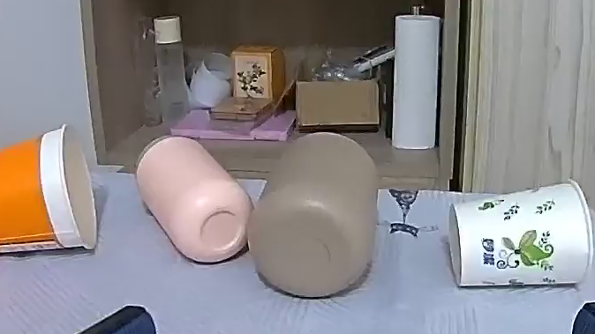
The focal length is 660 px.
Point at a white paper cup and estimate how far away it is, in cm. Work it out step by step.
Location: (534, 235)
Edge pixels: (515, 193), (526, 284)
Span in the image = √((526 - 515)² + (284 - 193)²) = 92 px
Physical span ≈ 5.7 cm
Distance from the camera = focal length · physical span / span in the image = 660 · 5.7 / 92 = 40.9 cm
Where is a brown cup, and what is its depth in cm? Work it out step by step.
Location: (313, 215)
Edge pixels: (253, 213), (376, 217)
Span in the image = √((376 - 253)² + (217 - 213)²) = 123 px
Physical span ≈ 7.4 cm
Distance from the camera = focal length · physical span / span in the image = 660 · 7.4 / 123 = 39.7 cm
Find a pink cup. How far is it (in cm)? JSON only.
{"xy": [191, 195], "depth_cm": 42.2}
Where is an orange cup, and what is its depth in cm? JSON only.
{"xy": [18, 199], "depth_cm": 40.1}
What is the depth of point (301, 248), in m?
0.38
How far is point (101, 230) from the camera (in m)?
0.48
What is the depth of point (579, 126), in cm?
74.3
